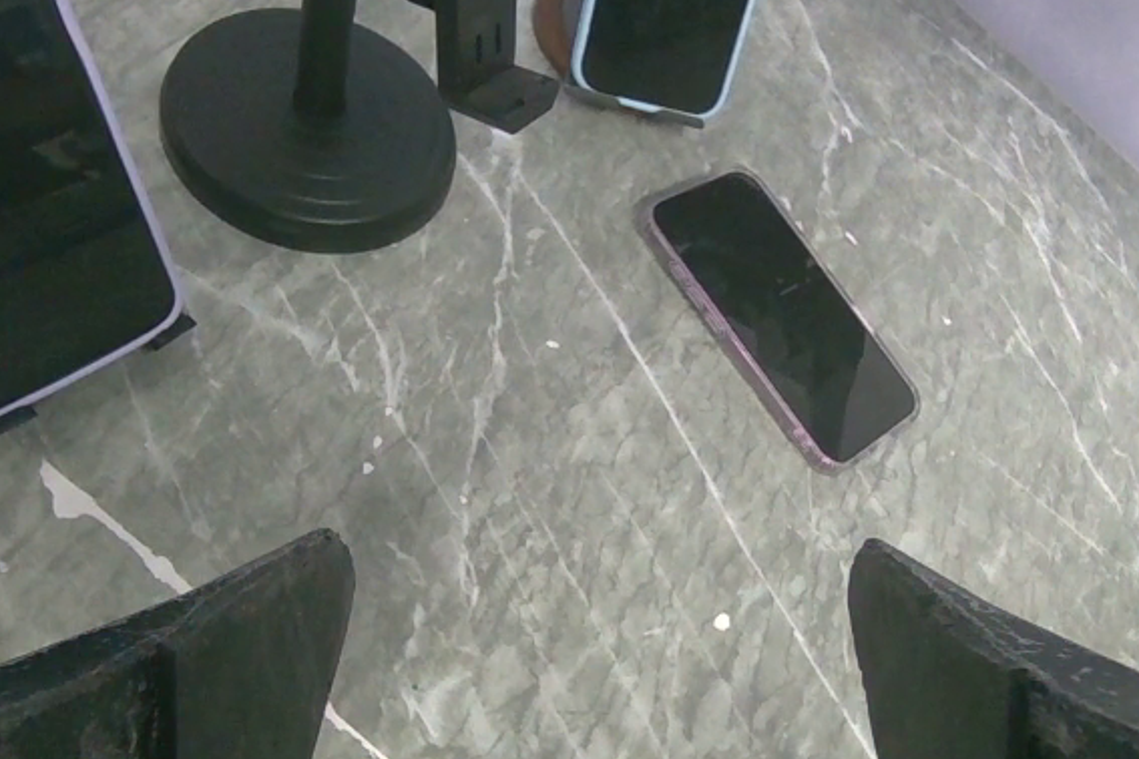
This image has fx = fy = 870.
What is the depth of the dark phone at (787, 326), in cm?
40.3
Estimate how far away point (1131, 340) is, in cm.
51.5
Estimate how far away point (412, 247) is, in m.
0.351
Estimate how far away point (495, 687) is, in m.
0.296
